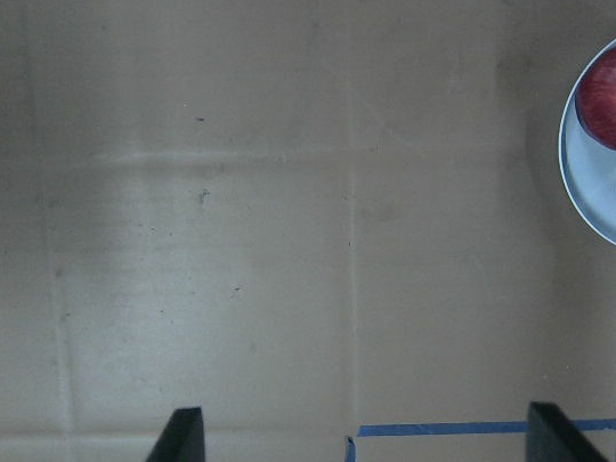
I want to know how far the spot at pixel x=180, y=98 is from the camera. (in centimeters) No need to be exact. The depth is 42 centimeters.
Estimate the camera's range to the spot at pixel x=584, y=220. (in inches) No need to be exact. It's about 17 inches away.
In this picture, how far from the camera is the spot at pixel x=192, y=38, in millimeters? Somewhere near 415 millimeters.
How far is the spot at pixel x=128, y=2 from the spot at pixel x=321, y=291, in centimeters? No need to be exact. About 27 centimeters, straight-line.
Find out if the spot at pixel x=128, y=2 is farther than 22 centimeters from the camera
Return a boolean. True
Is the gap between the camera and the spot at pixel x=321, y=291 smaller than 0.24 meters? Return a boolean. False
